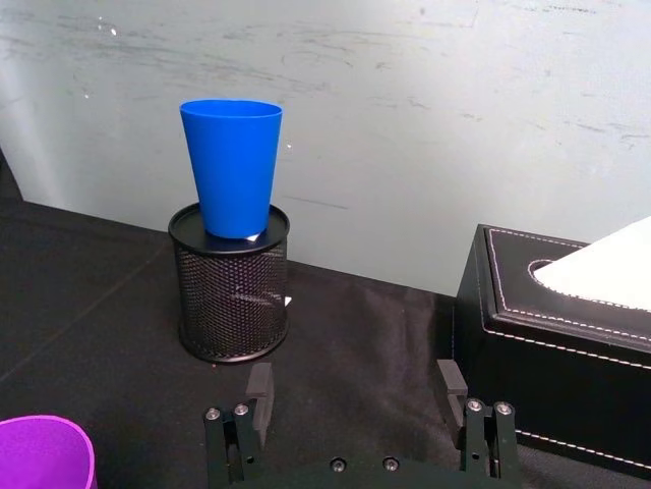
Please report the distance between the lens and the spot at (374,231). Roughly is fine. I'd say 677mm.
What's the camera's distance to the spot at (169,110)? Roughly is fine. Roughly 693mm.
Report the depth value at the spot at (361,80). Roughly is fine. Looks like 573mm.
